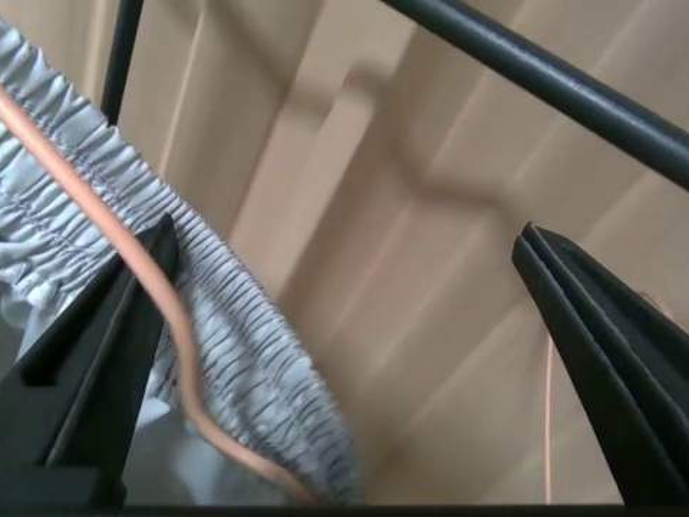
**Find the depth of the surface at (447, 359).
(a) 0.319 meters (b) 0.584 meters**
(b)

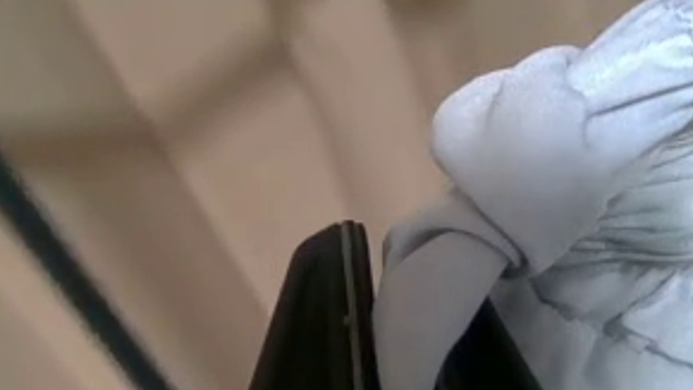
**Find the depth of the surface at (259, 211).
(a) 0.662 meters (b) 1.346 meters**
(a)

